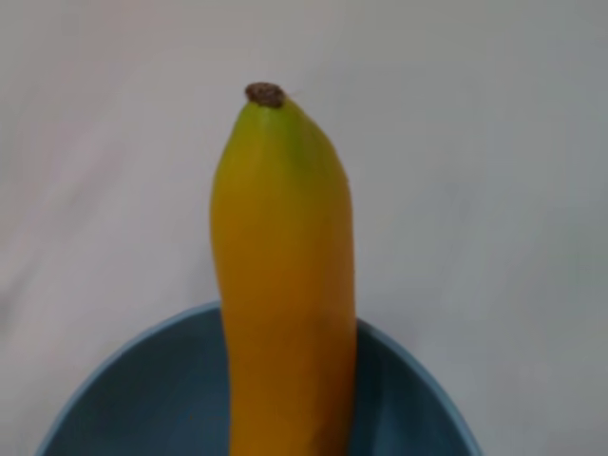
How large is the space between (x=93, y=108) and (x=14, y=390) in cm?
18.7

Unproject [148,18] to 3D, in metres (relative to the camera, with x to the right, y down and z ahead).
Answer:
(-0.117, -0.153, 0.421)

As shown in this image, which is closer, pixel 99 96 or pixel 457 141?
pixel 457 141

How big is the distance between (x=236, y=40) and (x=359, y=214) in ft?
0.55

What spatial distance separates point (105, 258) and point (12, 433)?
9.5 cm

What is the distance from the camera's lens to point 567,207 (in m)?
0.27

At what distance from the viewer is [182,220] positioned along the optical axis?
317 millimetres

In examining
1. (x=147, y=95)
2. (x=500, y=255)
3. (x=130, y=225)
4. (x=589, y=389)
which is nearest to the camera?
(x=589, y=389)

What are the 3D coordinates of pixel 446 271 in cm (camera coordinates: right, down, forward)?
(6.3, 1.9, 26.5)

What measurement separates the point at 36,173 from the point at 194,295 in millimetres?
151

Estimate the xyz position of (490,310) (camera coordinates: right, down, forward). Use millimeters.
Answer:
(78, 35, 251)

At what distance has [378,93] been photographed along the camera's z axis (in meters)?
0.33

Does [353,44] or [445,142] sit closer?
[445,142]

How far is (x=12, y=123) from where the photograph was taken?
0.39 metres

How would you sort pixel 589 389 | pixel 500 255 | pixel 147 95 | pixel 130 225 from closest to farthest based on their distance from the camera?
pixel 589 389 → pixel 500 255 → pixel 130 225 → pixel 147 95

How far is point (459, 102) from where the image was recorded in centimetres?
31.5

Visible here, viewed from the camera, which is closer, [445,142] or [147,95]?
[445,142]

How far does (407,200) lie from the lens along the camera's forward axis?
0.951 feet

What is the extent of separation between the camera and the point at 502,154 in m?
0.29

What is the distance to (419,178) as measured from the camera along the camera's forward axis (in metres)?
0.29

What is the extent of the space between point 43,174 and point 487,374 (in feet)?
0.94

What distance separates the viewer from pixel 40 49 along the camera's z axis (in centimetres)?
43.1

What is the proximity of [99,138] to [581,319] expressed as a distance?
293mm
